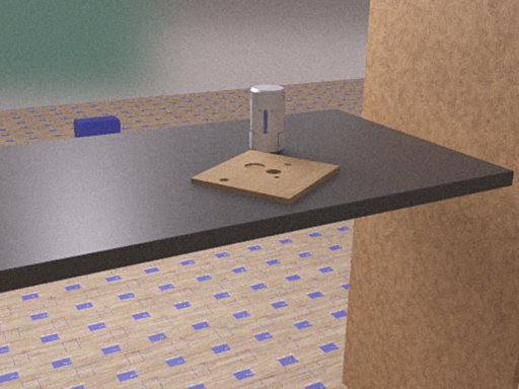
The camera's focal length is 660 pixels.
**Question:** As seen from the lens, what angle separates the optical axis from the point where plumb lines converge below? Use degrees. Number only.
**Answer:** 70

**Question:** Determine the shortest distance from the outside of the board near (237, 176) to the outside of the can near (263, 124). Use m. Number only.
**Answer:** 0.014

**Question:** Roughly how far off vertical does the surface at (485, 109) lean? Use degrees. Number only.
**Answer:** 0

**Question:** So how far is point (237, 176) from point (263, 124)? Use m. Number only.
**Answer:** 0.177

